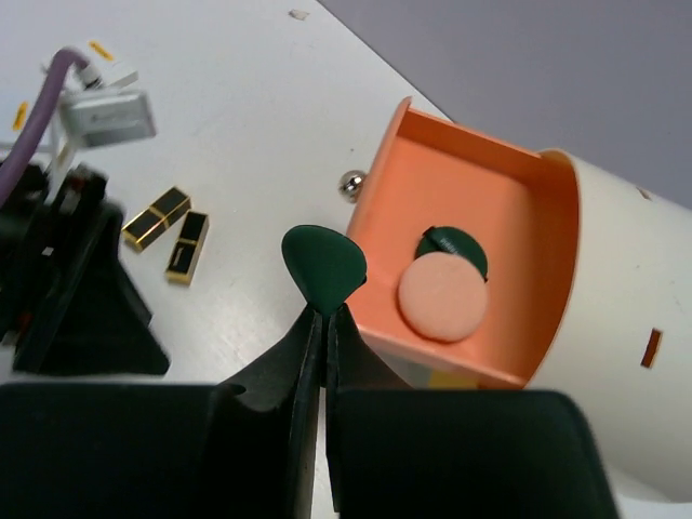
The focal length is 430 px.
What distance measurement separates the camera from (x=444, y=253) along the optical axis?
0.942ft

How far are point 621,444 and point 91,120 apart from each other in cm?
35.3

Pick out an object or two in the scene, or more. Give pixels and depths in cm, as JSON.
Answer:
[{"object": "dark green disc", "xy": [322, 263], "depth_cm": 14.6}, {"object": "orange drawer", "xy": [465, 162], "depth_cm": 34.8}]

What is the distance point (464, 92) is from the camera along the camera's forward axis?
1.947ft

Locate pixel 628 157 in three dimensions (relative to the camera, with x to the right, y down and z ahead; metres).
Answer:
(0.330, -0.127, 0.489)

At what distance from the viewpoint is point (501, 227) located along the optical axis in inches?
12.79

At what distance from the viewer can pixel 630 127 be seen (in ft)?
1.54

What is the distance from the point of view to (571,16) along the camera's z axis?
1.469 feet

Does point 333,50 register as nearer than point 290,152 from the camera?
No

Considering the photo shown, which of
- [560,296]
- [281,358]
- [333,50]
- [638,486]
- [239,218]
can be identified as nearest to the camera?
[281,358]

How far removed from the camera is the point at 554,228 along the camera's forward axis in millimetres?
313

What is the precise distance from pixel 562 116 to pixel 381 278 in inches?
15.16

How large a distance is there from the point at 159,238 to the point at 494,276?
1.113ft

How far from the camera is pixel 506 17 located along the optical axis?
1.624 ft

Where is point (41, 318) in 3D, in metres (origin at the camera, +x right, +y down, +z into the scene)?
(-0.157, 0.027, 0.215)

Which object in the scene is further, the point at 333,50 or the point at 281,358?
the point at 333,50

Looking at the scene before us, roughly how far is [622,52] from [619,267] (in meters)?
0.33

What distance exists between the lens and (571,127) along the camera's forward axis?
0.52 meters
